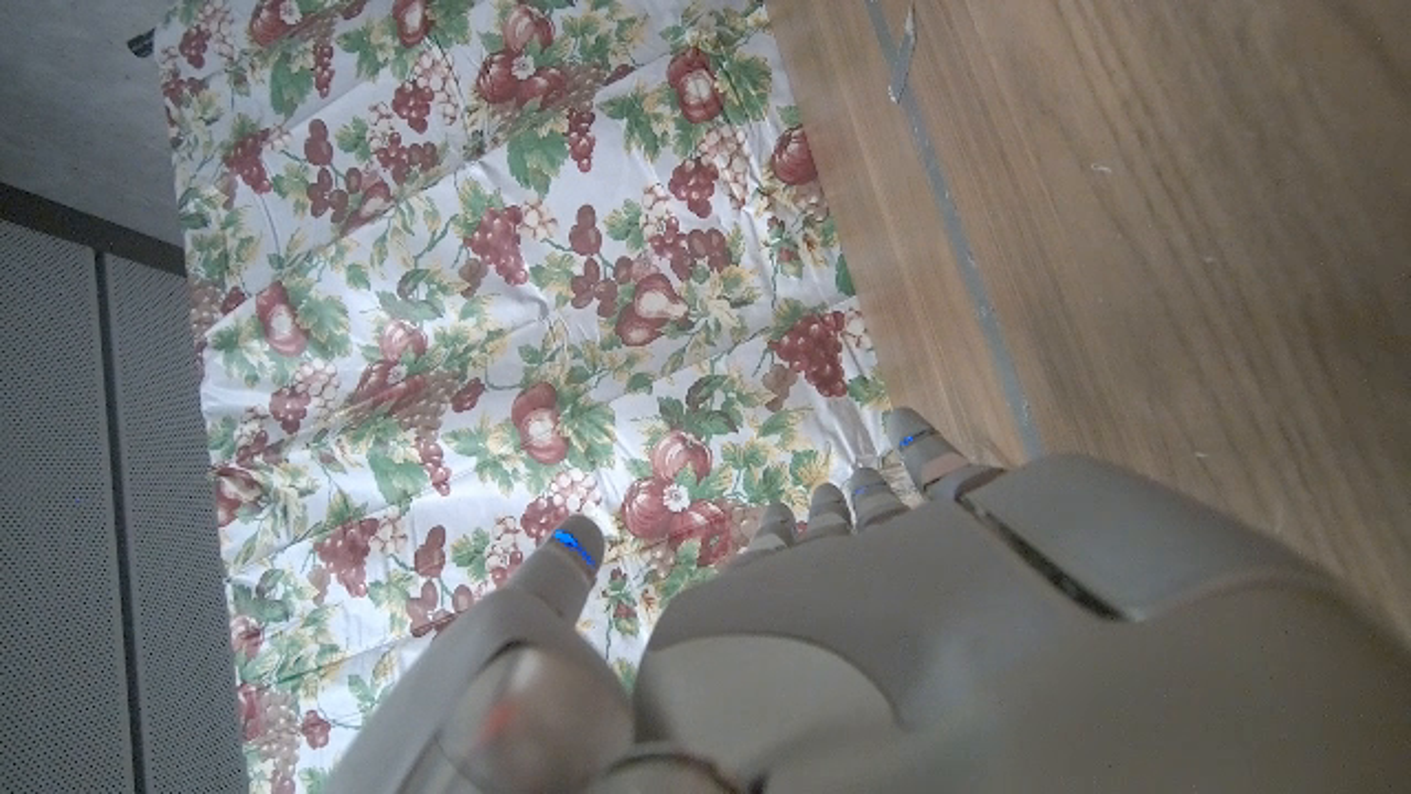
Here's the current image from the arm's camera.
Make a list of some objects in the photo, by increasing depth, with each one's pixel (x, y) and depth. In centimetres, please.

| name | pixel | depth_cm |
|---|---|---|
| floral fruit print tablecloth | [468, 279] | 61.7 |
| gray perforated panel | [190, 744] | 90.4 |

